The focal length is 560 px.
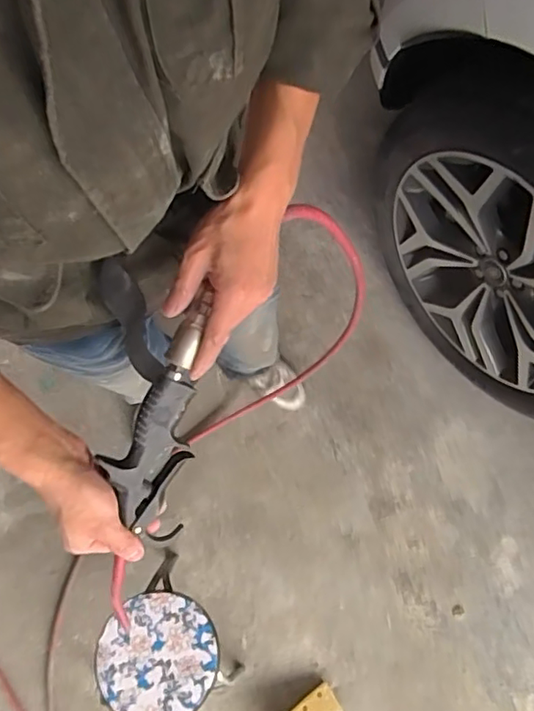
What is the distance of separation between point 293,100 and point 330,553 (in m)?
1.141

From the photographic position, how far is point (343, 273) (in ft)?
5.006

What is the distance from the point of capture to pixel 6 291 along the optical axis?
0.425 metres

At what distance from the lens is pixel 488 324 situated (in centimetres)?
126.8

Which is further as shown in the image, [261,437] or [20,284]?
[261,437]

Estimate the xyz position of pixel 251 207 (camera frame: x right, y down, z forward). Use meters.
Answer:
(-0.012, -0.115, 0.438)

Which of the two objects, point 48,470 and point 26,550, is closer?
point 48,470

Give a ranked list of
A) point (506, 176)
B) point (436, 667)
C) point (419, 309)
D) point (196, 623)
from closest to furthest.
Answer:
point (506, 176), point (196, 623), point (436, 667), point (419, 309)

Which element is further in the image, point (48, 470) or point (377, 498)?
point (377, 498)

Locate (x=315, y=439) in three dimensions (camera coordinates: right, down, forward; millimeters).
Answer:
(122, 213, 1425)

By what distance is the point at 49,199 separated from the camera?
0.305 m

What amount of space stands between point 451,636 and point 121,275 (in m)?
1.212

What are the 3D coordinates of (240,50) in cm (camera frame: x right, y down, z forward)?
(-1.4, -16.7, 30.7)

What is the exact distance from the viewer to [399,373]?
4.846ft

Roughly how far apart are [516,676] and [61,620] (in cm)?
102.4

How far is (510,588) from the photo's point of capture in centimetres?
133.6

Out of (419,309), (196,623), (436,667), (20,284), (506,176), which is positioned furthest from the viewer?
(419,309)

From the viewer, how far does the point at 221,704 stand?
4.007ft

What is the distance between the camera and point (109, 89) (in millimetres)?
282

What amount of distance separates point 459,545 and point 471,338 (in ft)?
1.654

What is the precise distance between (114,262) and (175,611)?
820 millimetres

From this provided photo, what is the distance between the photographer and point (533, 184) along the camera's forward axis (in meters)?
0.886

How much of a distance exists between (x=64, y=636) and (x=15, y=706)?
16.2cm
